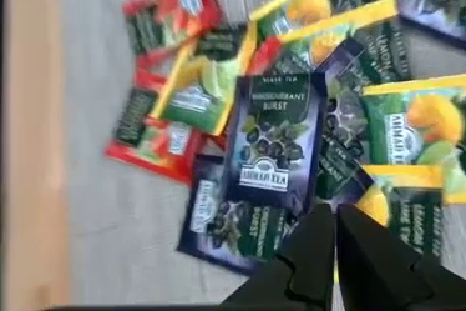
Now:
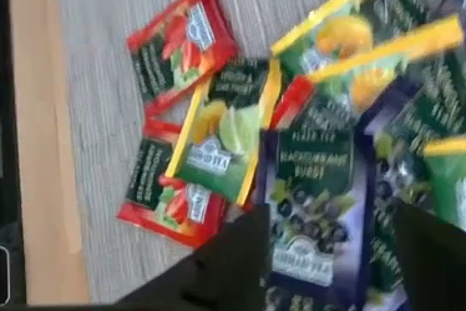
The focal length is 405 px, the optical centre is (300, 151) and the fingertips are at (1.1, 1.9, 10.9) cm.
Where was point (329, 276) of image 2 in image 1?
[285, 185]
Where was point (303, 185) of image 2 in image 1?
[268, 117]
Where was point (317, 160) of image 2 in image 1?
[281, 97]
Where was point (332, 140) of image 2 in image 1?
[294, 81]
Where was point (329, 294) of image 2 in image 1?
[284, 198]
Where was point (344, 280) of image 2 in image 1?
[297, 188]
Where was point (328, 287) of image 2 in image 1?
[283, 193]
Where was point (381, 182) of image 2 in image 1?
[330, 115]
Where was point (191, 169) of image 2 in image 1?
[174, 109]
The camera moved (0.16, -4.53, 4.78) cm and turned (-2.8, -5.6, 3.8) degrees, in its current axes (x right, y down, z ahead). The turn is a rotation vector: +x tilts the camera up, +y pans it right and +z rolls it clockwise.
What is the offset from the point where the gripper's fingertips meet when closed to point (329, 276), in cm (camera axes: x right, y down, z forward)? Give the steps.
In image 1: (285, 185)
Lens distortion: small
With the camera's turn undone = (285, 185) rotated by (2.8, 5.6, -3.8) degrees = (326, 165)
Parallax in y = 165 - 276 = -111 px
Pixels from centre = 165 - 151 = 14 px
Depth = (focal length · move down - pixels from centre · move ahead) / parallax = (405 · (-4.53) - 14 · 4.78) / (-111) = (-1834.65 - 66.92) / (-111) = -1901.57 / (-111) = 17.1 cm
Right of the camera = (x - centre x) · depth / focal length = (329 - 300) · 17.1 / 405 = 1.2 cm
Down from the camera = (y - centre y) · depth / focal length = (276 - 151) · 17.1 / 405 = 5.3 cm
Offset = (right, down, depth) - fingertips = (1.2, 5.3, 17.1) - (1.1, 1.9, 10.9) = (0.1, 3.4, 6.2) cm
Would closing now pinch that exact spot? no
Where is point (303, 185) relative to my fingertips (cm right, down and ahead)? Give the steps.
In image 1: (268, 117)
Lens distortion: small
With the camera's turn undone = (268, 117) rotated by (2.8, 5.6, -3.8) degrees = (305, 98)
Parallax in y = 98 - 185 = -87 px
Pixels from centre = 98 - 151 = -53 px
Depth = (focal length · move down - pixels from centre · move ahead) / parallax = (405 · (-4.53) - (-53) · 4.78) / (-87) = (-1834.65 - (-253.34)) / (-87) = -1581.31 / (-87) = 18.2 cm
Right of the camera = (x - centre x) · depth / focal length = (303 - 300) · 18.2 / 405 = 0.1 cm
Down from the camera = (y - centre y) · depth / focal length = (185 - 151) · 18.2 / 405 = 1.5 cm
Offset = (right, down, depth) - fingertips = (0.1, 1.5, 18.2) - (1.1, 1.9, 10.9) = (-1.0, -0.4, 7.3) cm
Would closing now pinch that exact spot? no
